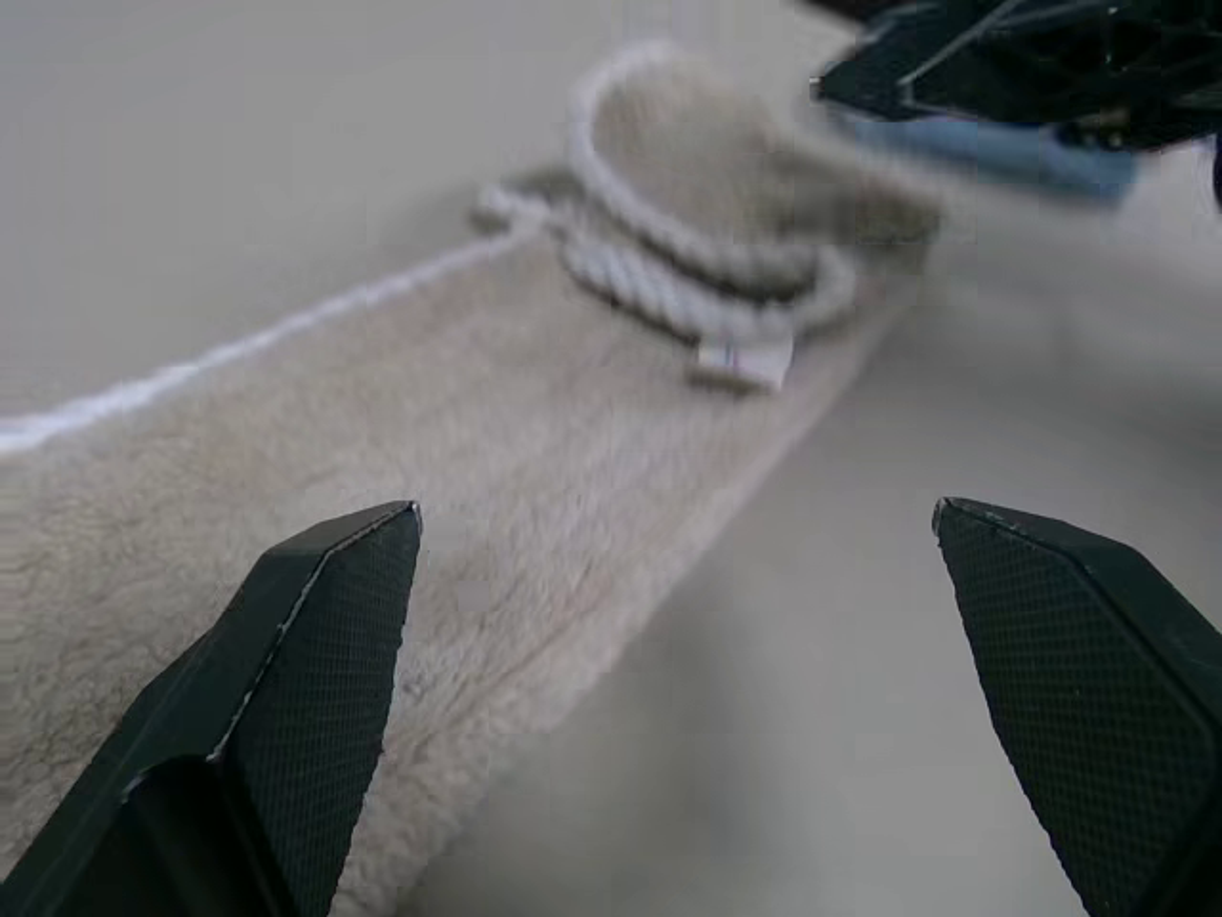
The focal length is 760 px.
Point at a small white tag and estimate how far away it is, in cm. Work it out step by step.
Location: (757, 363)
Edges: (694, 364), (789, 364)
Span in the image = 789 - 694 = 95 px
Physical span: about 2.8 cm
Distance from the camera = focal length * physical span / span in the image = 760 * 2.8 / 95 = 22.4 cm
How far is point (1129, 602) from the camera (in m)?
0.07
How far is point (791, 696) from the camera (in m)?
0.14
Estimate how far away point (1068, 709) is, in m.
0.07
